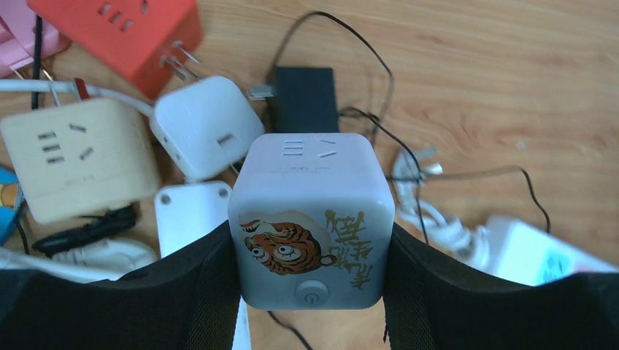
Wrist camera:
Query: Give the depth of the spot at pixel (x=496, y=65) relative to the camera.
Result: I'd say 11.9 in.
Query: Along the viewing direction, how far away is the spot at pixel (x=334, y=154)?
Result: Maybe 4.9 in.
Query: Which is nearest the camera out of the spot at pixel (x=217, y=71) and the spot at pixel (x=206, y=171)?
Result: Pretty sure it's the spot at pixel (x=206, y=171).
